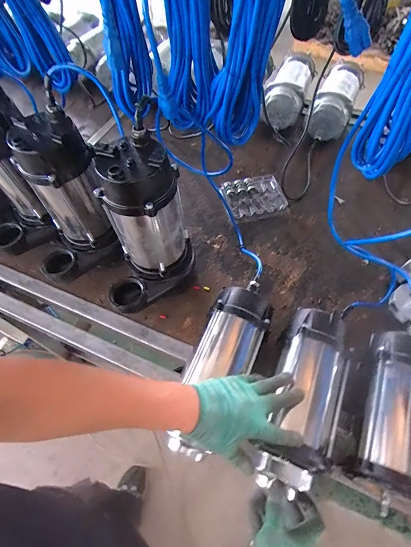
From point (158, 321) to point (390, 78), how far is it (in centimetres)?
58.3

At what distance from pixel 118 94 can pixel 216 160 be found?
0.55m

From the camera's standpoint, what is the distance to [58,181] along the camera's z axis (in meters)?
0.54

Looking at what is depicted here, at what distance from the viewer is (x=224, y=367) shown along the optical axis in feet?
1.79

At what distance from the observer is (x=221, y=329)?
22.42 inches

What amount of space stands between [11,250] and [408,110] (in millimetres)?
817

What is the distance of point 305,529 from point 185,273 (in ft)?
1.54

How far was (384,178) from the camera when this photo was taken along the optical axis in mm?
889

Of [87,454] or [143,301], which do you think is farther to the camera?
[87,454]

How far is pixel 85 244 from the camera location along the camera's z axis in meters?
0.70

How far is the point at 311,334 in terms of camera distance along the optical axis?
0.55 meters

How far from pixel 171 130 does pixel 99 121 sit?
310mm

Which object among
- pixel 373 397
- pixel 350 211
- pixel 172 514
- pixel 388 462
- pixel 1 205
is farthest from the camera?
pixel 172 514

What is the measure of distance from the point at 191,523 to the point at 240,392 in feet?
3.46

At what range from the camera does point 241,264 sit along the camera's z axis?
2.521 feet

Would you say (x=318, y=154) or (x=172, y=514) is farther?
(x=172, y=514)

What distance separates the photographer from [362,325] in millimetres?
693

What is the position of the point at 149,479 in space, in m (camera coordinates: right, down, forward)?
(-0.228, 0.838, 1.244)

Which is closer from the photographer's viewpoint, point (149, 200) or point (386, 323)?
point (149, 200)

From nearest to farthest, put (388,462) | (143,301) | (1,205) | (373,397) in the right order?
(388,462)
(373,397)
(143,301)
(1,205)

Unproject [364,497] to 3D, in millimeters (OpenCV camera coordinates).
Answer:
(607, 857, 1166)

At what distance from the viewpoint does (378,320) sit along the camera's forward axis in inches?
27.04

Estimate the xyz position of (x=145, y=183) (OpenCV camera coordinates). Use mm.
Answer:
(-88, -134, 453)
